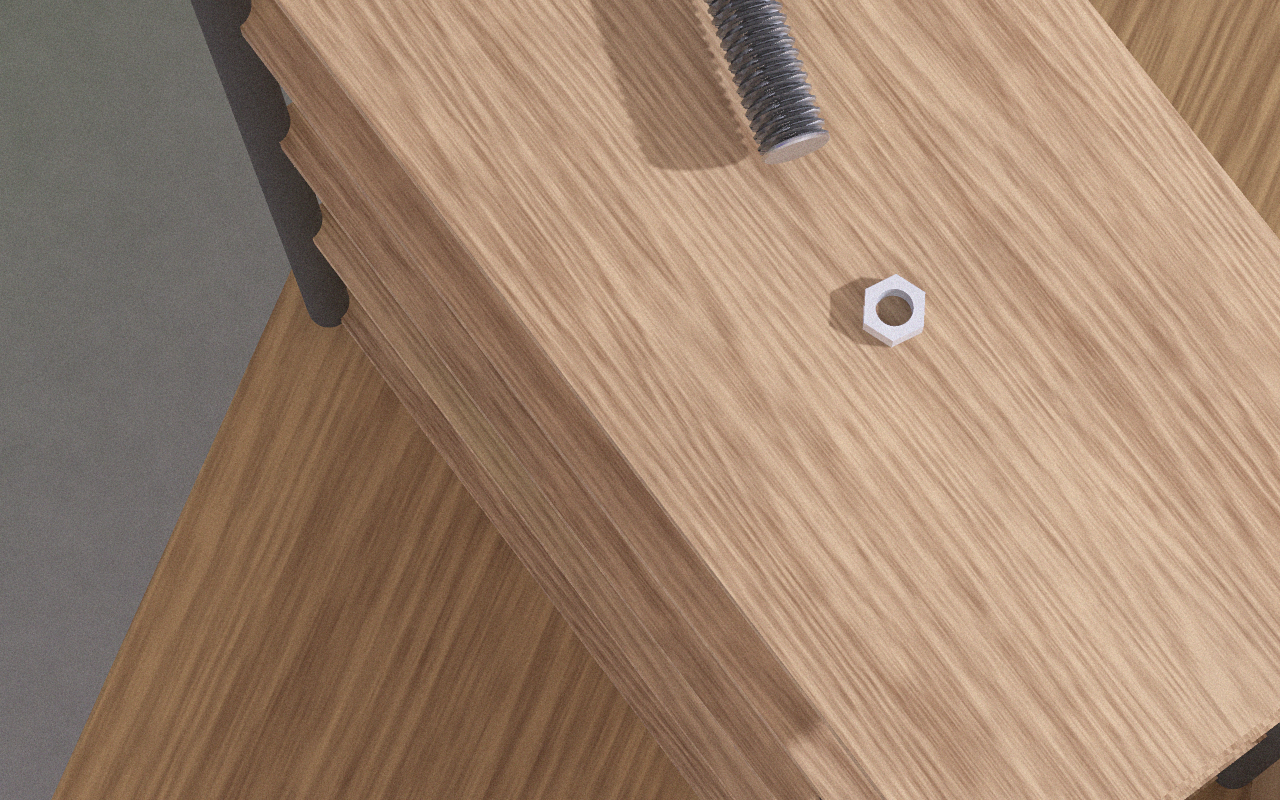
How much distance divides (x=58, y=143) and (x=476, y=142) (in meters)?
1.47

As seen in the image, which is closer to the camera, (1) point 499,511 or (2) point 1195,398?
(2) point 1195,398

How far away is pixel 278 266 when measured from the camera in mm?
2596

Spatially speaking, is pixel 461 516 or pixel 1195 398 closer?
pixel 1195 398

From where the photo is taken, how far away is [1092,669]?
45.25 inches

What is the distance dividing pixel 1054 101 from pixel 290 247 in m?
0.51

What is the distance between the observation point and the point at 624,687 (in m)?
1.72

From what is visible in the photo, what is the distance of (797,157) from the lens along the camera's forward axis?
1.16 meters

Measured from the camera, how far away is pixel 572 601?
1726 millimetres

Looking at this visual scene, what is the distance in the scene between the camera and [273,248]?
8.524 feet

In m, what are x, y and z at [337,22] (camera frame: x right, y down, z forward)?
(-0.083, -0.103, 1.185)

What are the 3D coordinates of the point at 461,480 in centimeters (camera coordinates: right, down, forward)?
(-7.2, 3.2, 174.0)

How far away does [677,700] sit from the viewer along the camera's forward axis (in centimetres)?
157.6

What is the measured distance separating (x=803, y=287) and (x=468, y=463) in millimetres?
581

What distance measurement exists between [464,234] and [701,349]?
0.235 feet

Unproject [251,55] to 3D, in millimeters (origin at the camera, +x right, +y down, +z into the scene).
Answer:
(-122, -109, 1365)

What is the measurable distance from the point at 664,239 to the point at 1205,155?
149 mm

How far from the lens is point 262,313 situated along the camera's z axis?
8.499 feet

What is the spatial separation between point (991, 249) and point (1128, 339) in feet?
0.14

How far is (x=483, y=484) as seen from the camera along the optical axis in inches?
68.33
